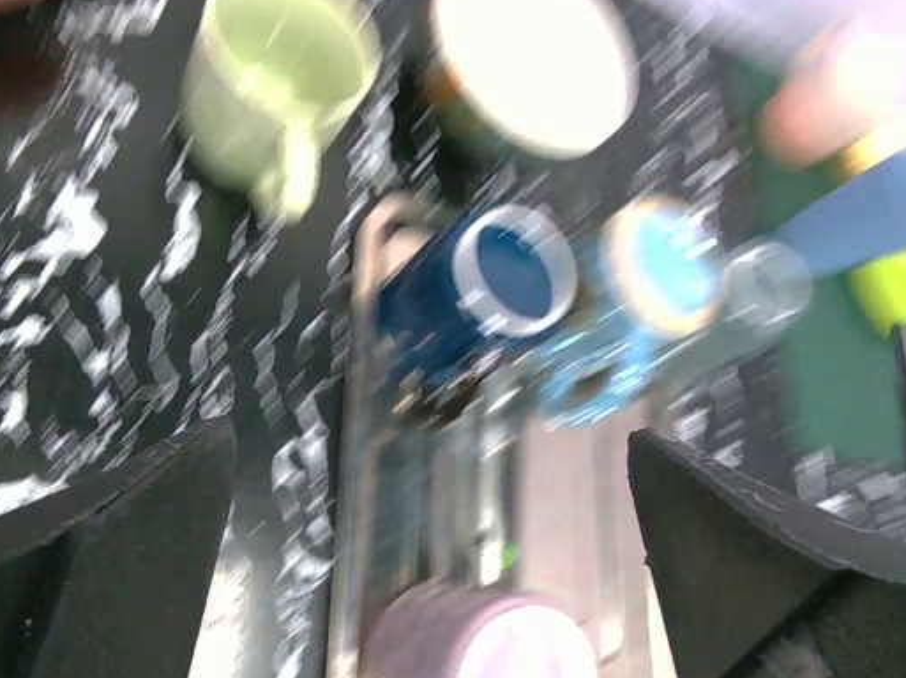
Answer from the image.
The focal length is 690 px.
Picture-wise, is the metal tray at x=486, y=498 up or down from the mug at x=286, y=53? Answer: down
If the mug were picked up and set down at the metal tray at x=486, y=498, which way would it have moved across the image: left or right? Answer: right
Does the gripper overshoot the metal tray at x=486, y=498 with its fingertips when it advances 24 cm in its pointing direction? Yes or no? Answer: yes
